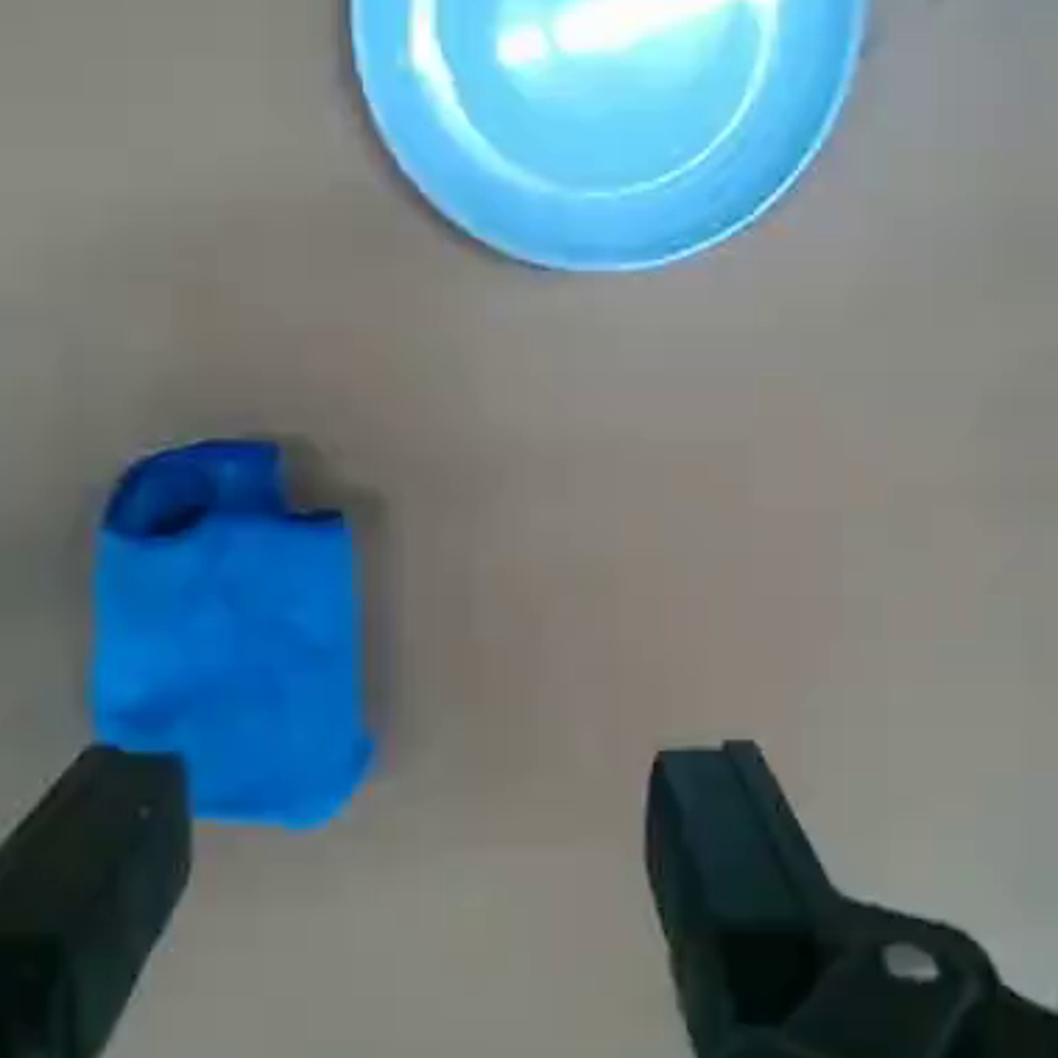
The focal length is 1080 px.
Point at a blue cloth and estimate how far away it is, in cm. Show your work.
Pixel: (227, 646)
Endpoints: (231, 442), (231, 819)
Span in pixels = 819 - 442 = 377 px
Physical span ≈ 17.3 cm
Depth = focal length · physical span / span in pixels = 1080 · 17.3 / 377 = 49.6 cm
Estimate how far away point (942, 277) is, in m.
0.474
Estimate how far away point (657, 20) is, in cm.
43.3
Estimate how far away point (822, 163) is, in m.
0.458
